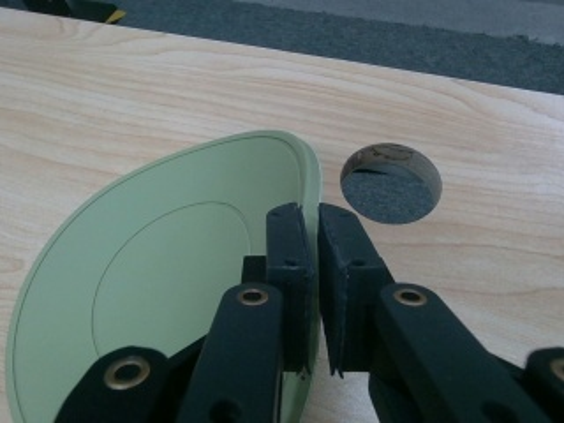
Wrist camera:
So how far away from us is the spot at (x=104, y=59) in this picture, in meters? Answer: 0.267 m
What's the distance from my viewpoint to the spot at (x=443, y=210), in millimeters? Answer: 185 mm
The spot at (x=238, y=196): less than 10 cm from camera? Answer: no
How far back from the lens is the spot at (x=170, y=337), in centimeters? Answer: 15.9 cm
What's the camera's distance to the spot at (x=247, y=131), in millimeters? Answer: 221 mm
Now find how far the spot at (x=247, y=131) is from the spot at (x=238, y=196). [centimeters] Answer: 4.8 cm
